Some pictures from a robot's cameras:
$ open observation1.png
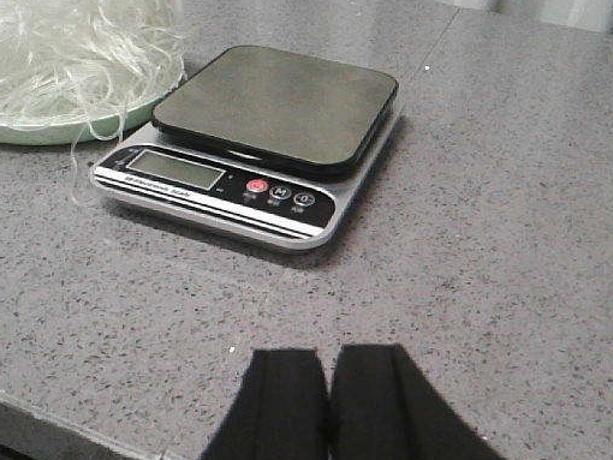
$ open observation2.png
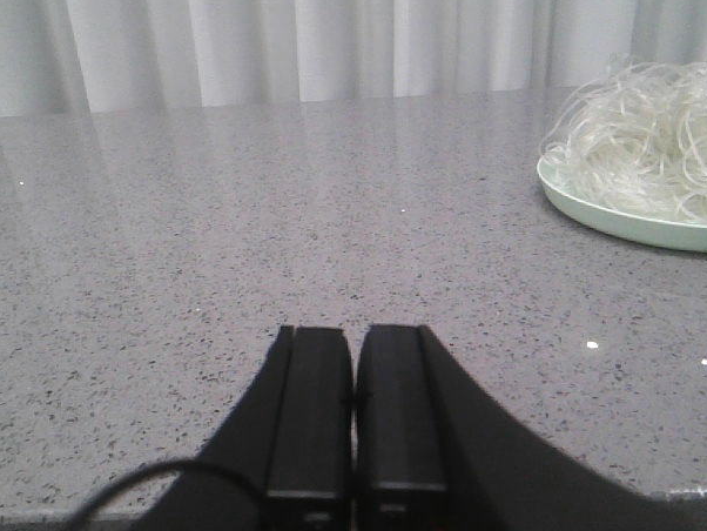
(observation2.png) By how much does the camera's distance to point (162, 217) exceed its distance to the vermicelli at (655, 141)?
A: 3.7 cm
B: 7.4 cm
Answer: B
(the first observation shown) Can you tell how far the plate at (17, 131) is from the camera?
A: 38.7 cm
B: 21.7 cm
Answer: A
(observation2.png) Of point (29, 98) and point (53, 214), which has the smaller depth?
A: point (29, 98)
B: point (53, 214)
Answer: B
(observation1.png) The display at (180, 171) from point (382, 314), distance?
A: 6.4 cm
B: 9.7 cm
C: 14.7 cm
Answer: C
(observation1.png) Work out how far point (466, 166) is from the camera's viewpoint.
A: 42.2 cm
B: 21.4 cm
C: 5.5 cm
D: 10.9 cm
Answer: A
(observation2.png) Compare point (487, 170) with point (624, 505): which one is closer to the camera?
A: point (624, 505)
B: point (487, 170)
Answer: A
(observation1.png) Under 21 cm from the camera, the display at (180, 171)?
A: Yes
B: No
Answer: B
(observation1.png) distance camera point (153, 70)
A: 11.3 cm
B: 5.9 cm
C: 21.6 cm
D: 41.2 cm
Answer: D
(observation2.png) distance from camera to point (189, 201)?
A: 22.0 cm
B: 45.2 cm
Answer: B
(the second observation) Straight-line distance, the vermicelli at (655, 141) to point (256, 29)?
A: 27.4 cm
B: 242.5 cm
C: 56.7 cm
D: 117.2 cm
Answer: C
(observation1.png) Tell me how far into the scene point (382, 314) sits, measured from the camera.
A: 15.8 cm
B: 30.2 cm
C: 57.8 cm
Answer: B
